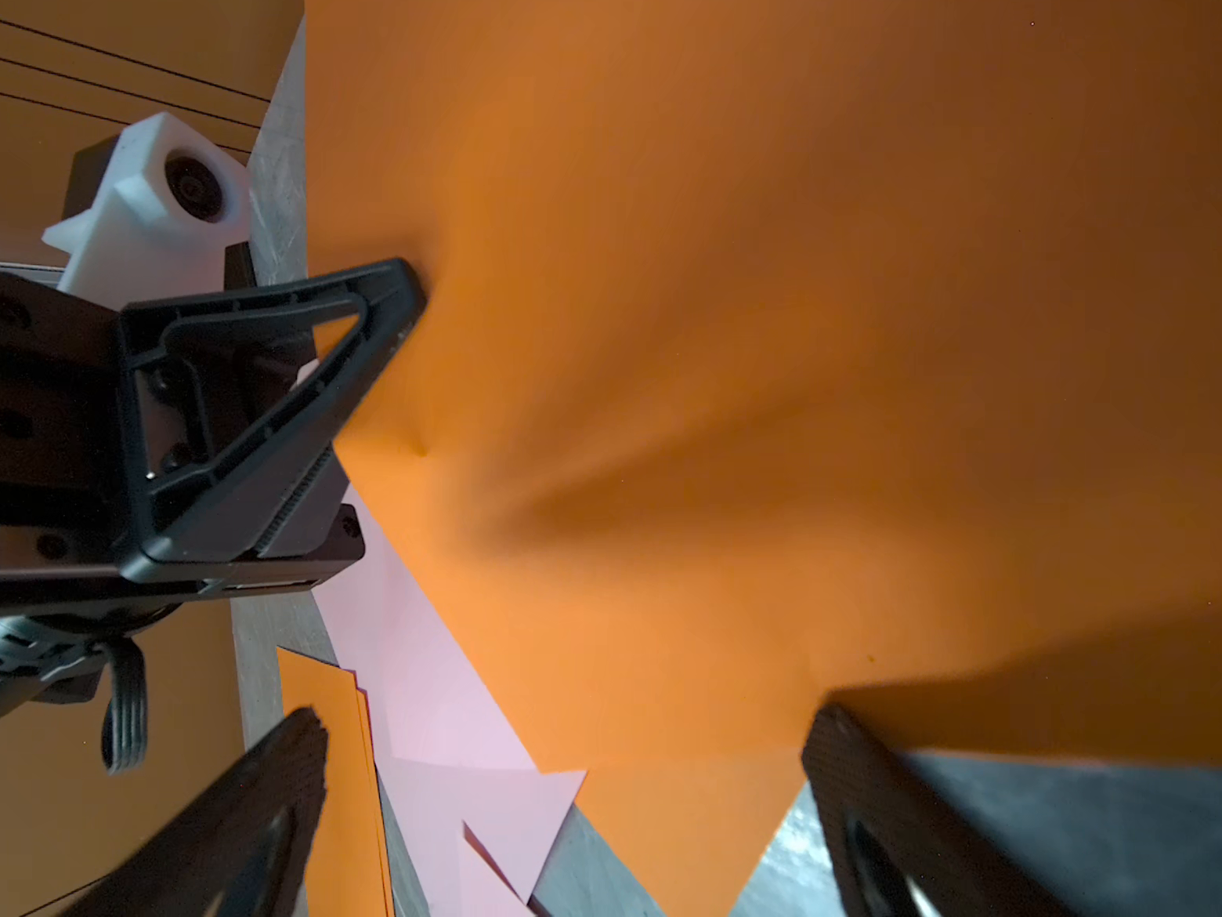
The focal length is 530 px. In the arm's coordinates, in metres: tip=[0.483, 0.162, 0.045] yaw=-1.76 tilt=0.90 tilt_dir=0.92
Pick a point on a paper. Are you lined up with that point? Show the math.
Paper: at (808, 302)
Spot straight below the gripper: (696, 662)
Gap right in the picture ≈ 0.023 m
Gap up in the picture ≈ 0.074 m
Picture right, in the arm's axes = (cos(yaw), sin(yaw)) = (cos(-1.76), sin(-1.76)) = (-0.188, -0.982)
Picture up, in the arm's axes = (-sin(yaw), cos(yaw)) = (0.982, -0.188)
Move = gap right × picture right + gap up × picture up = 0.023 × (-0.188, -0.982) + 0.074 × (0.982, -0.188) = (0.068, -0.036) m
Target = tip + move = (0.483, 0.162) + (0.068, -0.036) = (0.551, 0.126) m
Distance to move = √(0.068² + (-0.036)²) = 0.077 m
Lined up (within 0.02 m)? 0.077 ≥ 0.02, so no
